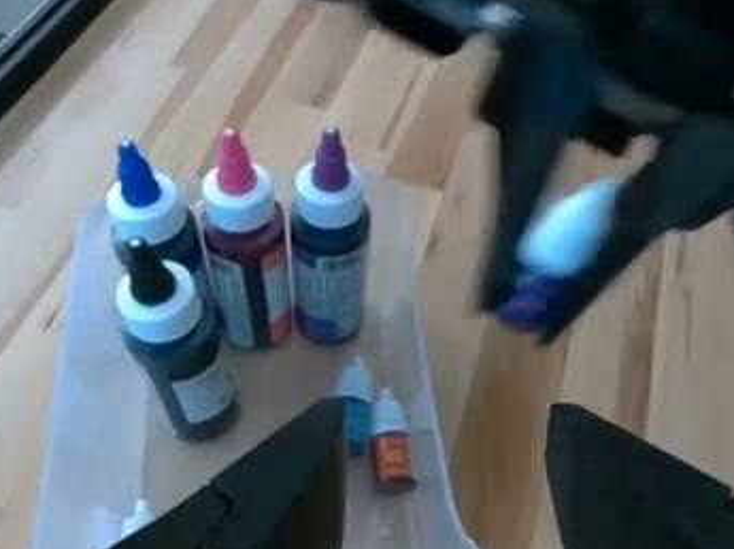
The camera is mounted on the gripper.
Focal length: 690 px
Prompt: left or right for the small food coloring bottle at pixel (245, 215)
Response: Left, judging by the image.

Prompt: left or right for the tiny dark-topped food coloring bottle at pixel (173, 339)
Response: Left, judging by the image.

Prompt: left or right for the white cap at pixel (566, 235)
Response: Right, judging by the image.

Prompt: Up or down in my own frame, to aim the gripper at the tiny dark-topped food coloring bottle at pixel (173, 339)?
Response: Move down.

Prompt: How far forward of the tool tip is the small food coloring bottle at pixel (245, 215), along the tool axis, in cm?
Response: Looks like 17 centimeters.

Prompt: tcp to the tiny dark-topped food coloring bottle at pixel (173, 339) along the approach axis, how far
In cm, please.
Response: 14 centimeters more.

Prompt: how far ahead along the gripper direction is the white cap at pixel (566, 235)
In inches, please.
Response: I'd say 4 inches.

